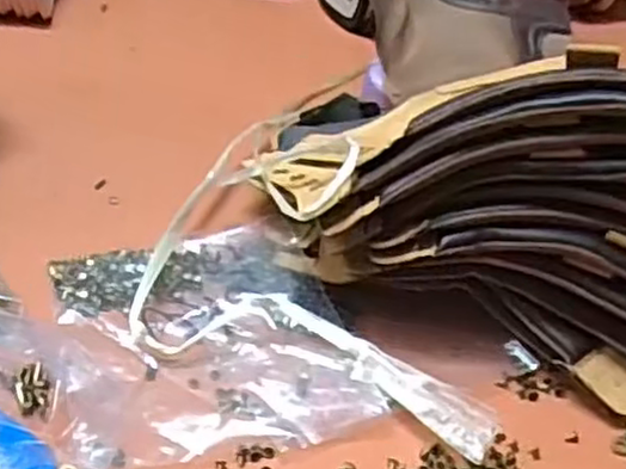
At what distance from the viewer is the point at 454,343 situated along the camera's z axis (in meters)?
0.442

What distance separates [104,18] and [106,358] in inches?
16.89

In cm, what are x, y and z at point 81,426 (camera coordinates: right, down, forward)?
(-10.5, 8.8, 36.0)

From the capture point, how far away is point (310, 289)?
45.2 centimetres

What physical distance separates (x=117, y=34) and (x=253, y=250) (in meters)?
0.329

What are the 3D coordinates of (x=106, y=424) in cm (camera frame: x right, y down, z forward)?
(-9.5, 8.7, 36.4)

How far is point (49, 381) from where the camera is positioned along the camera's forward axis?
380mm

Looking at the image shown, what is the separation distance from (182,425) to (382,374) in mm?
98

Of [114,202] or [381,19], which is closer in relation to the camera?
[114,202]

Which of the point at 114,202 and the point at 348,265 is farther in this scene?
the point at 114,202

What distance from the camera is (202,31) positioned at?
71.8 cm

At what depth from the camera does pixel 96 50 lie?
2.253 feet

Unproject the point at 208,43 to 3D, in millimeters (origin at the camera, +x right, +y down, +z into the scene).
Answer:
(-89, -160, 701)

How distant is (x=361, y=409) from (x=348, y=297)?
0.281 ft

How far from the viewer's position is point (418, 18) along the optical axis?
62.0cm

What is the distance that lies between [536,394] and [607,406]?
31 mm

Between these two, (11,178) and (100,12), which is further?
(100,12)

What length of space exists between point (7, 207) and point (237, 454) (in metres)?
0.240

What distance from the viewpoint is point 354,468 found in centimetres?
36.4

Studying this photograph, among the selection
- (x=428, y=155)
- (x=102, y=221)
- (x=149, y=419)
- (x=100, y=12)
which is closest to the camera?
(x=149, y=419)

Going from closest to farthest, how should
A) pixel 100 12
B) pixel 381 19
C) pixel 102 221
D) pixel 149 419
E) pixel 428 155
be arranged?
pixel 149 419, pixel 428 155, pixel 102 221, pixel 381 19, pixel 100 12

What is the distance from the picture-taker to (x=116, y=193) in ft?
1.706

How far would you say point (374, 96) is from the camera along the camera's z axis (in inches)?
23.66
